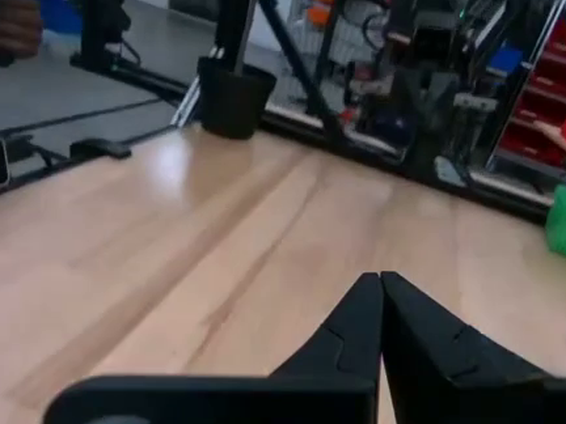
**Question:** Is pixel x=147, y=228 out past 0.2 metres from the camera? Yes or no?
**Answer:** Yes.

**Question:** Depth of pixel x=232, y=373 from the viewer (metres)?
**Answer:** The depth is 0.269 metres.

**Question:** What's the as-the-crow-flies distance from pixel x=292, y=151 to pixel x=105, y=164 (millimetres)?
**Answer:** Approximately 279 millimetres.

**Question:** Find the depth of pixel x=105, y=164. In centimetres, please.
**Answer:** 48.4 centimetres, roughly.

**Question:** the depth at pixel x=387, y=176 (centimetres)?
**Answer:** It's 66.7 centimetres away.

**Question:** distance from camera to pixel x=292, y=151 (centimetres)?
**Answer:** The camera is 66.8 centimetres from pixel x=292, y=151.

